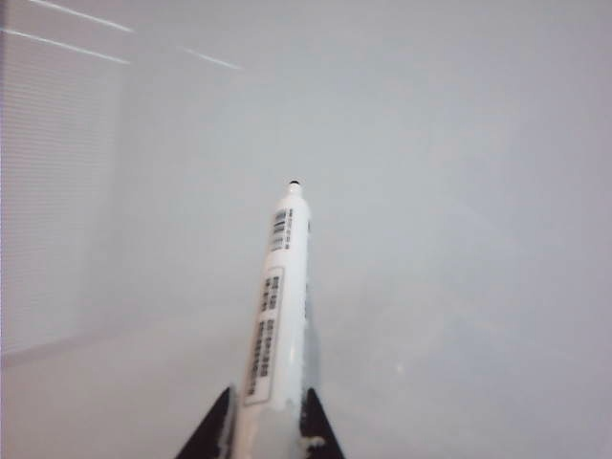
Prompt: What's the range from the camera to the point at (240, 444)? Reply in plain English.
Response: The depth of the point at (240, 444) is 81 millimeters.

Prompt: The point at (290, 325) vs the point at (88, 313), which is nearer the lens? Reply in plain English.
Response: Of the two, the point at (290, 325) and the point at (88, 313), the one nearest the camera is the point at (290, 325).

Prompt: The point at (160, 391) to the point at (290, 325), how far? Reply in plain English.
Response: Straight-line distance, the point at (160, 391) to the point at (290, 325): 311 millimeters.

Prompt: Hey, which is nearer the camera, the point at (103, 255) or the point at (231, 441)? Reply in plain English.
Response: In the depth comparison of the point at (103, 255) and the point at (231, 441), the closer one is the point at (231, 441).

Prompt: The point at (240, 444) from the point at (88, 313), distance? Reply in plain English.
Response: The distance from the point at (240, 444) to the point at (88, 313) is 401 millimeters.

